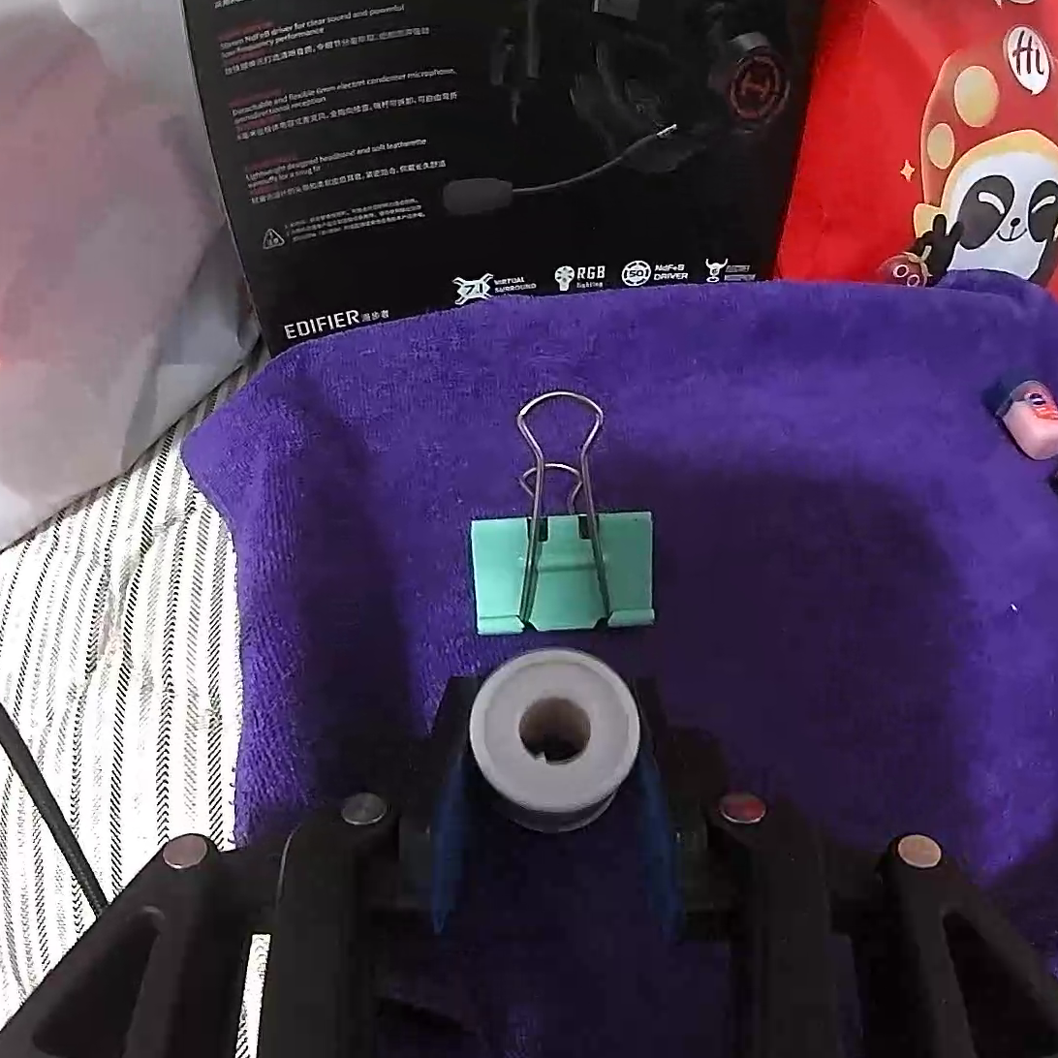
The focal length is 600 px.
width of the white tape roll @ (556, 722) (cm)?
2.8 cm wide.

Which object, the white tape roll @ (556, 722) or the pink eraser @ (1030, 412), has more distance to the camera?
Probably the pink eraser.

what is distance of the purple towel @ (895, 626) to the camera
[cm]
Maybe 13.9 cm.

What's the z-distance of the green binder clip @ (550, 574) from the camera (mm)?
Its depth is about 133 mm.

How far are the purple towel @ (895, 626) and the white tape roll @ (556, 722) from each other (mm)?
That's roughly 99 mm.

